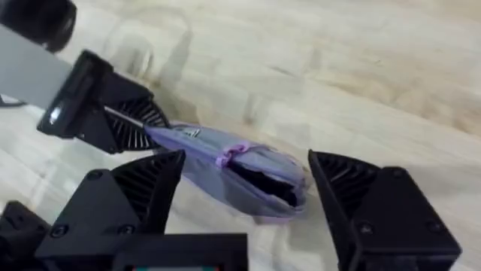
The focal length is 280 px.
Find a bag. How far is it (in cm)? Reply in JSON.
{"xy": [251, 176], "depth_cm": 29.5}
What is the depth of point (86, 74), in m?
0.296
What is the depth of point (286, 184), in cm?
29.8
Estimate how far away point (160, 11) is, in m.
0.466
